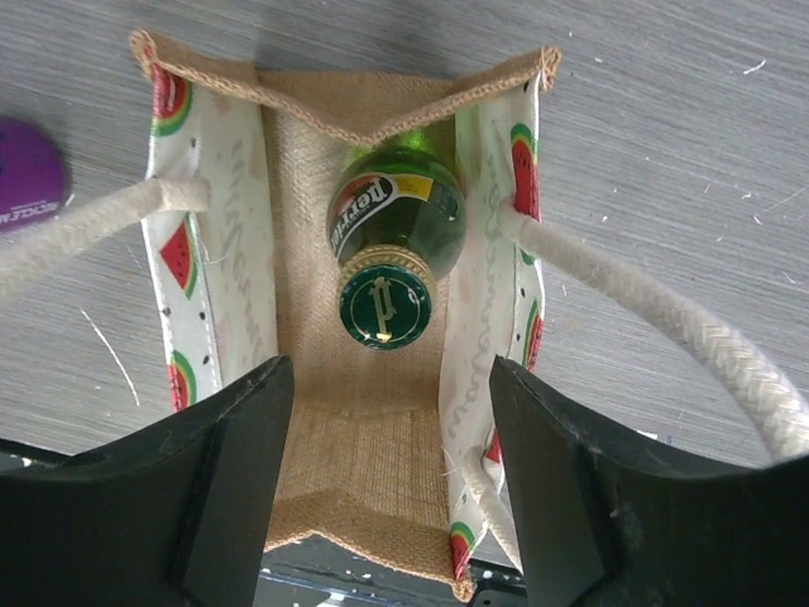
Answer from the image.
Quick check: how far is the green bottle at (x=397, y=215) from the green cap at (x=386, y=290)? -> Taking depth into account, the green bottle at (x=397, y=215) and the green cap at (x=386, y=290) are 0.05 meters apart.
Check whether the width of the green cap at (x=386, y=290) is under 0.045 meters. -> yes
Distance of the canvas bag at (x=383, y=424) from the lens? -> The canvas bag at (x=383, y=424) has a depth from the camera of 0.31 meters.
